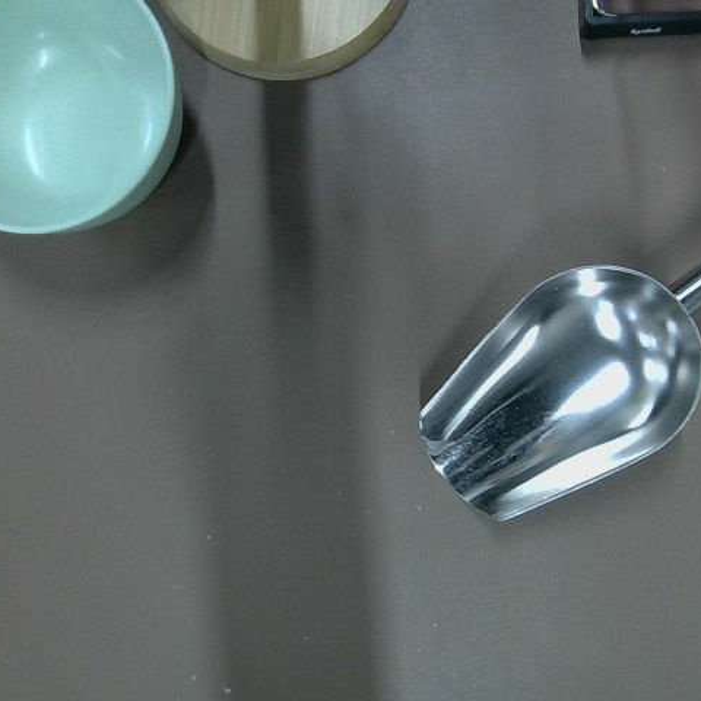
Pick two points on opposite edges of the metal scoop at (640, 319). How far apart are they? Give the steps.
Physical size ≈ 8.0 cm
Endpoints: (613, 265), (690, 418)
Size in pixels = √((690 - 613)² + (418 - 265)²) = 171 px
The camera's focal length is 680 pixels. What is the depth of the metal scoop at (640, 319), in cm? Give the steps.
Depth = focal length · physical size / size in pixels = 680 · 8.0 / 171 = 31.8 cm
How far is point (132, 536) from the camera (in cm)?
36.7
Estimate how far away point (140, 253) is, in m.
0.371
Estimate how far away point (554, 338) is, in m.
0.339
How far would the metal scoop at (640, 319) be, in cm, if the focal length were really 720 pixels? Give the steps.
Depth = focal length · physical size / size in pixels = 720 · 8.0 / 171 = 33.7 cm
